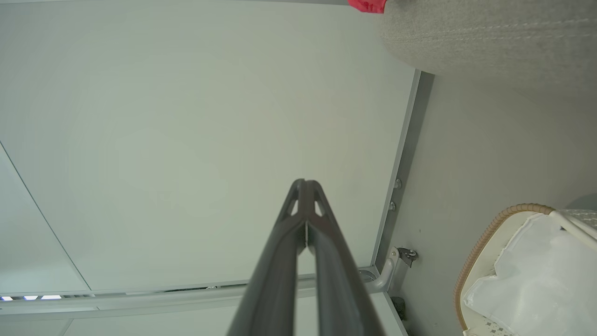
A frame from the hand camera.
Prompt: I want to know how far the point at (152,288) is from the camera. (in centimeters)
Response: 92.0cm.

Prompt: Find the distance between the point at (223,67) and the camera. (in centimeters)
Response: 58.9cm.

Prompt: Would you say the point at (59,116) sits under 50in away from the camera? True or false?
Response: True.

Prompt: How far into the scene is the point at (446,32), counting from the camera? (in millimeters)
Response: 202mm.

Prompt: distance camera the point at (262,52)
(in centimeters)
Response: 58.1cm.

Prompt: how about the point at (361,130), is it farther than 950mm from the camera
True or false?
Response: False.

